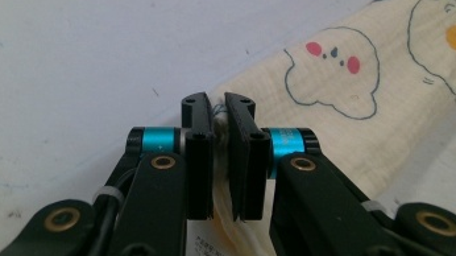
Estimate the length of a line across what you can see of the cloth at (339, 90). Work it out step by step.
Actual size ≈ 8.6 cm
Edges: (308, 39), (392, 177)
Size in pixels = √((392 - 308)² + (177 - 39)²) = 162 px
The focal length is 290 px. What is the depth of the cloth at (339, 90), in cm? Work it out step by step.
Depth = focal length · actual size / size in pixels = 290 · 8.6 / 162 = 15.4 cm
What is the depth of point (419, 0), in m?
0.199
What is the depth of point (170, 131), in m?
0.085
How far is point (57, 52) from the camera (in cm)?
16.6
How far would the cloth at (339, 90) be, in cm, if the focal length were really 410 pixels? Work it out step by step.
Depth = focal length · actual size / size in pixels = 410 · 8.6 / 162 = 21.8 cm
